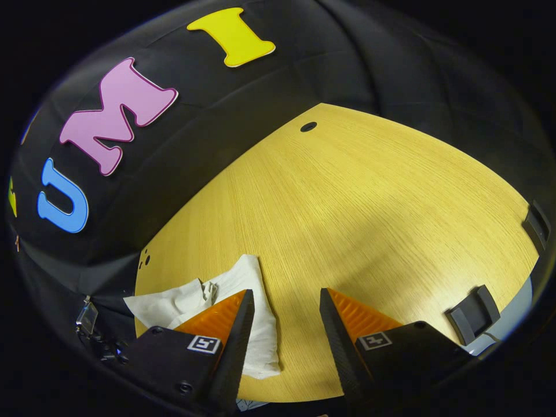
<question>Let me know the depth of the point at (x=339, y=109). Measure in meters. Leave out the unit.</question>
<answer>0.501</answer>
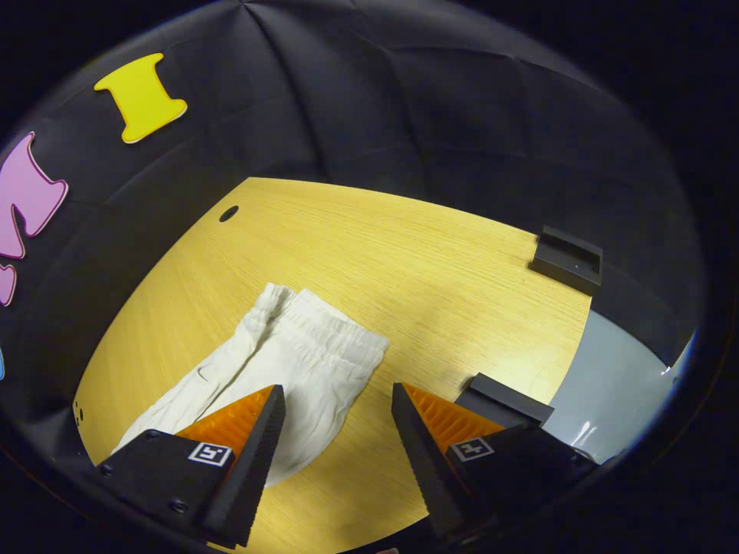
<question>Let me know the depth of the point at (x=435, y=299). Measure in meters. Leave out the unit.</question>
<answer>0.232</answer>
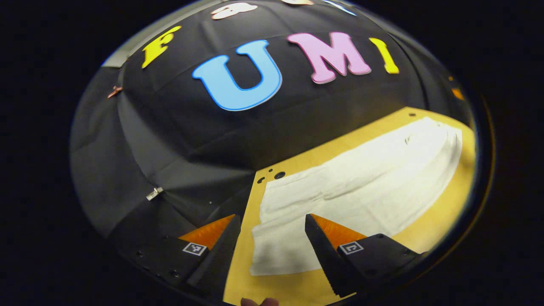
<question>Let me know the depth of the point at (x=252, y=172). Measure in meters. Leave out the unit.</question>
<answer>0.759</answer>
